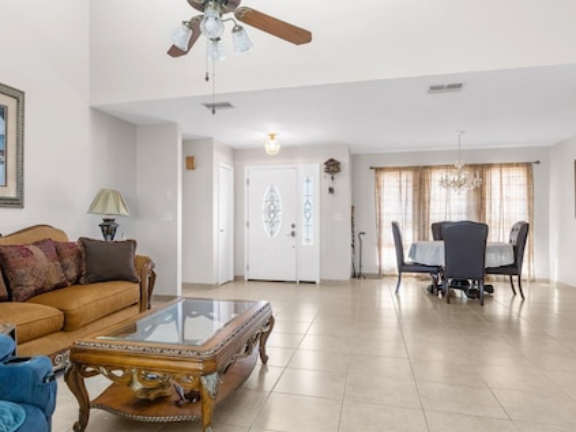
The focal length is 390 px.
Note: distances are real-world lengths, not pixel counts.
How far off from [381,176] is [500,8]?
4235 millimetres

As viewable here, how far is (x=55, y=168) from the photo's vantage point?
389 cm

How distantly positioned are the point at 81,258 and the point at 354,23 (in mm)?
3430

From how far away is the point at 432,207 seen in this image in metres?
7.52

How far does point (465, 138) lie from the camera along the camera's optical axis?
6616 mm

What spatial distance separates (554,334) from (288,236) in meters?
4.10

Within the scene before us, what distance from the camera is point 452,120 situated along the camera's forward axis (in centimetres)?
543

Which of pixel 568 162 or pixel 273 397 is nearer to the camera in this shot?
pixel 273 397

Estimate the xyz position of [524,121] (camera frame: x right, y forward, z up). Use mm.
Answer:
(3208, 5588, 1276)

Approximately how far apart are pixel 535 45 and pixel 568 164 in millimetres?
3946

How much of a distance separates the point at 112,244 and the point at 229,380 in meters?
2.02

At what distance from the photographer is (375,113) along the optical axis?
5020 millimetres

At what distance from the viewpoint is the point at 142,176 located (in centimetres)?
530

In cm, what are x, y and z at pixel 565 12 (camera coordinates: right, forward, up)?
(236, 355, 173)

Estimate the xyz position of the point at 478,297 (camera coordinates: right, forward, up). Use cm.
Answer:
(260, 554, -113)

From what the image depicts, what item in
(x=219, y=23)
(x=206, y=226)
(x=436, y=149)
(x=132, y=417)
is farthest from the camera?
(x=436, y=149)

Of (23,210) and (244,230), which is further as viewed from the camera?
(244,230)

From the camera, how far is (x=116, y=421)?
199 cm

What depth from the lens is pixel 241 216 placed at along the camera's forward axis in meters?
7.14

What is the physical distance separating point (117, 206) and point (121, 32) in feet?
6.53

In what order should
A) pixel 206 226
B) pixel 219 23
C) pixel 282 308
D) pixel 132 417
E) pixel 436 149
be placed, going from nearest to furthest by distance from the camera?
pixel 132 417, pixel 219 23, pixel 282 308, pixel 206 226, pixel 436 149

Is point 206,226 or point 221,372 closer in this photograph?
point 221,372

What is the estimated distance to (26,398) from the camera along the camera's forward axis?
1.24m
